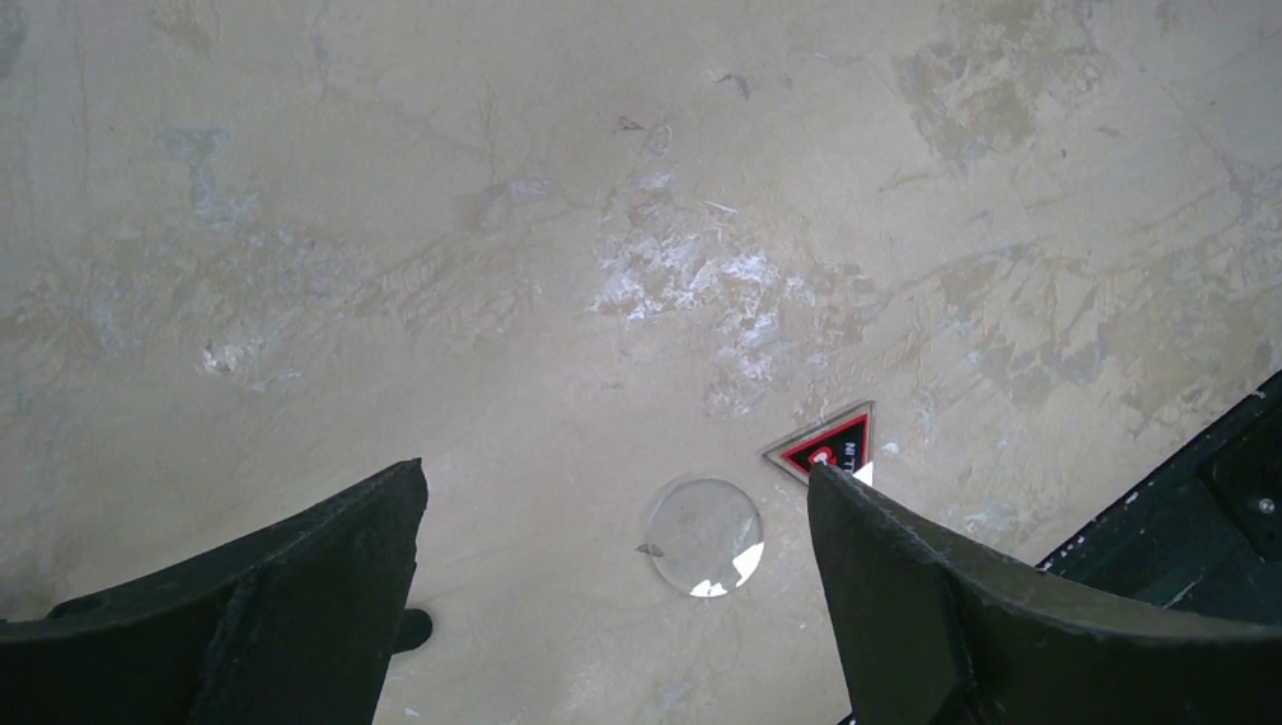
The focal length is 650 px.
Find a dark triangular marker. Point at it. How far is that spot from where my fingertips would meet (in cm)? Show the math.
Where the fingertips would meet: at (616, 475), depth ~ 14.8 cm
Dark triangular marker: at (830, 444), depth ~ 36.3 cm
Ahead = object depth - fingertip depth = 36.3 - 14.8 = 21.5 cm
Right of the fingertips ~ 10.8 cm
Down from the fingertips ~ 1.9 cm
Total distance = sqrt(ahead**2 + right**2 + down**2) = sqrt(21.5**2 + 10.8**2 + 1.9**2) = 24.1 cm
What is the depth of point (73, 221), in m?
0.33
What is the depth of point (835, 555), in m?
0.13
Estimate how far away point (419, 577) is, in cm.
33.6
